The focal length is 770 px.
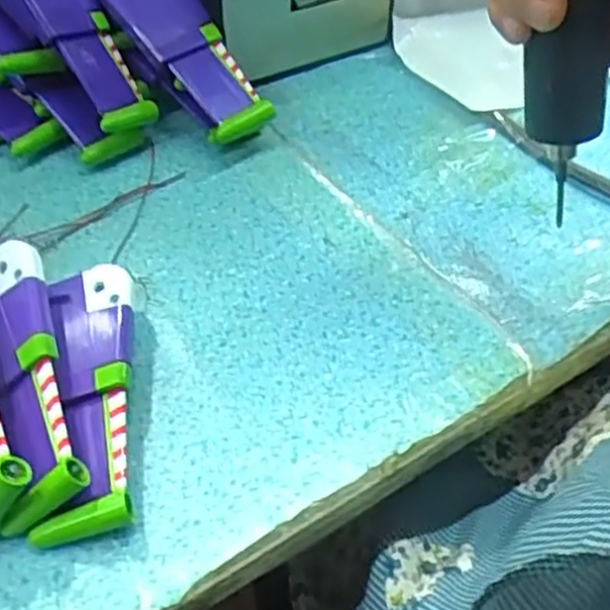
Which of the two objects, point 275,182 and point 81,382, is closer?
point 81,382

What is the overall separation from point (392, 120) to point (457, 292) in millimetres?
144

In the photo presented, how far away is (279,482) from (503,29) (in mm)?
203

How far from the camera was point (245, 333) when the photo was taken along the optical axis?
35.4 cm

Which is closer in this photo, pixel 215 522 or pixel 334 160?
pixel 215 522

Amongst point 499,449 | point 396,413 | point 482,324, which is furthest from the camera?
point 499,449

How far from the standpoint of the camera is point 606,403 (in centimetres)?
37.7

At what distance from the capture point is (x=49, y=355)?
1.005 feet

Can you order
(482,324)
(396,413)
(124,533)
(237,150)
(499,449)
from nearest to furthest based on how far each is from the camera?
(124,533) → (396,413) → (482,324) → (499,449) → (237,150)

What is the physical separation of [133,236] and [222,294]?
63mm

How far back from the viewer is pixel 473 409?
328 mm

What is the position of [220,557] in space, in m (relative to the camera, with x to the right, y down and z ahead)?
(-0.031, 0.092, 0.284)

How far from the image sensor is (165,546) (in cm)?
28.6

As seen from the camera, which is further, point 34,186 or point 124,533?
point 34,186

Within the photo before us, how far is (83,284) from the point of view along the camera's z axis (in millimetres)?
345

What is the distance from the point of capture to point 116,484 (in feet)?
0.945

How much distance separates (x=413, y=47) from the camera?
50.1cm

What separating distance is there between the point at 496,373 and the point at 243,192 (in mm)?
169

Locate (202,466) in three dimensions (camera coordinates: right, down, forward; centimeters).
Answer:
(-4.1, 6.5, 30.8)

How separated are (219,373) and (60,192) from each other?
15.3 centimetres

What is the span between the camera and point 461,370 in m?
0.341

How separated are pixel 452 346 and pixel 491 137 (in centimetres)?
15.9

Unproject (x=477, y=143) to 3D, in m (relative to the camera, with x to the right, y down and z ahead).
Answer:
(0.101, -0.095, 0.445)
